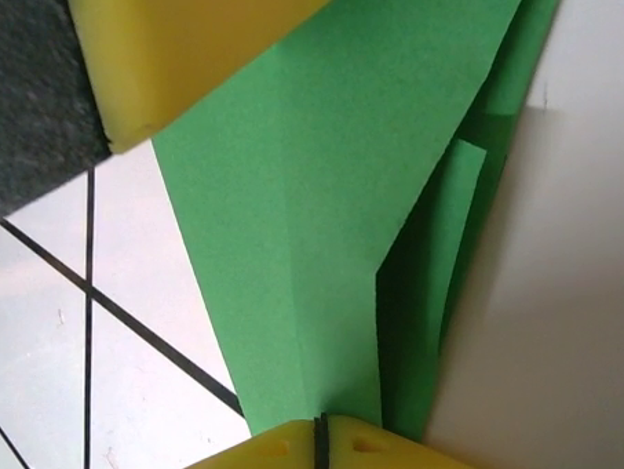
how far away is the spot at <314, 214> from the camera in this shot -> About 9.0 cm.
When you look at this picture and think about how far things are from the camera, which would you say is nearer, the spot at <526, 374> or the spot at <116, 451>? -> The spot at <526, 374>.
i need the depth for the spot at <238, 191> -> About 10.3 cm.
